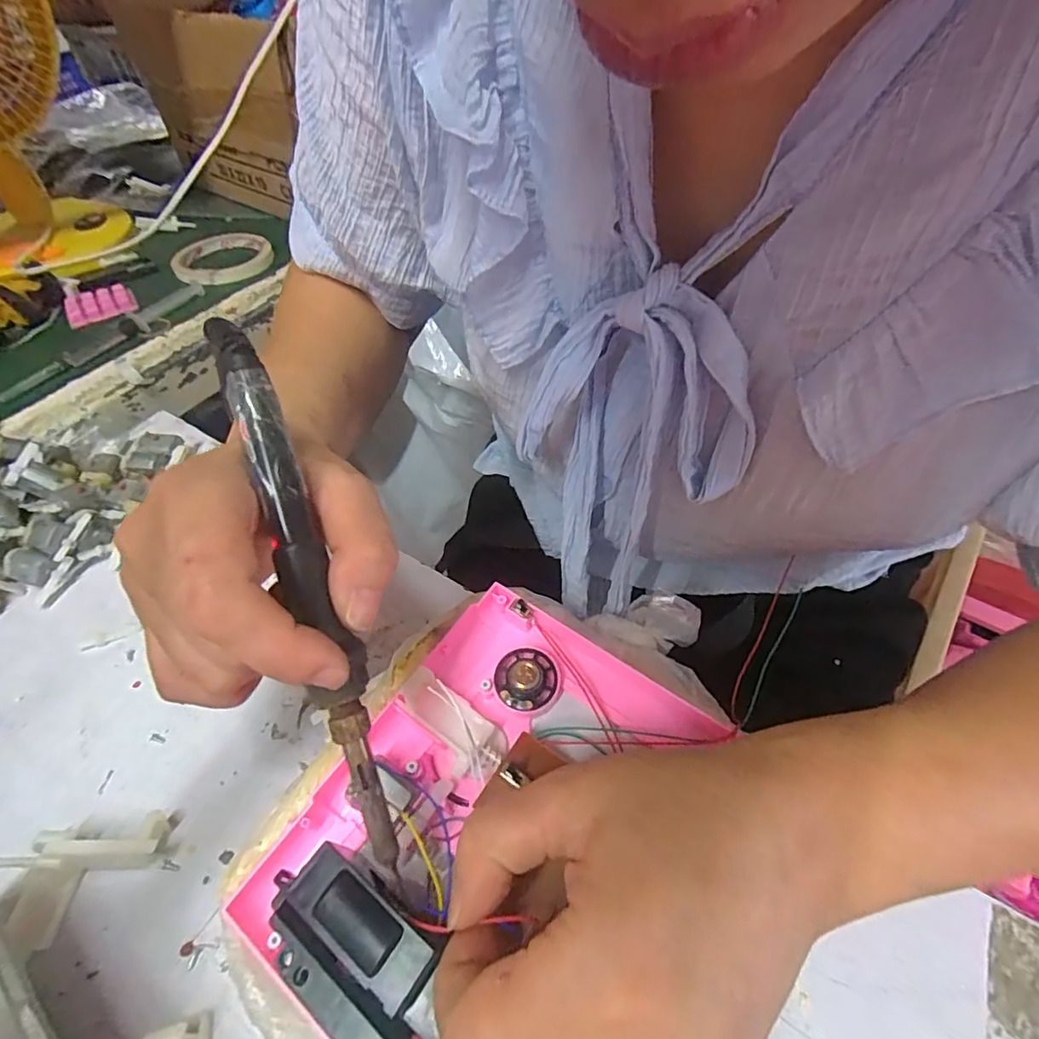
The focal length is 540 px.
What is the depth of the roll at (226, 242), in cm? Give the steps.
Edges: (172, 270), (273, 249)
Real size ≈ 11.1 cm
Size in the image = √((273 − 172)² + (270 − 249)²) = 103 px
Distance = focal length × real size / size in the image = 540 × 11.1 / 103 = 58.2 cm
